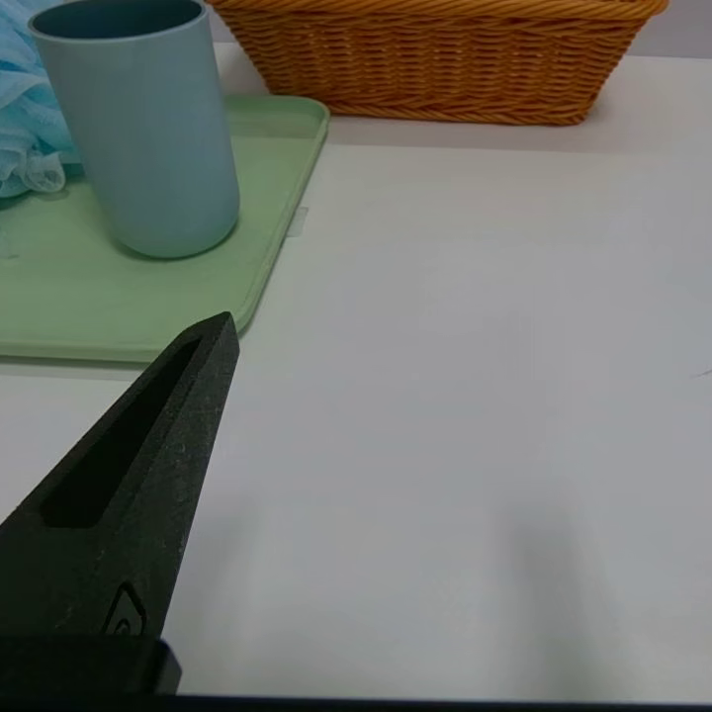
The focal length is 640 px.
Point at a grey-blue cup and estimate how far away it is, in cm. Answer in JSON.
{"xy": [127, 47], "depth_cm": 24.0}
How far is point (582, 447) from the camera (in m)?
0.23
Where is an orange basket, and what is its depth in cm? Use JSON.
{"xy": [443, 60], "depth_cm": 41.1}
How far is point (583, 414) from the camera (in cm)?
24.7
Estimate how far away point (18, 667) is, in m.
0.06
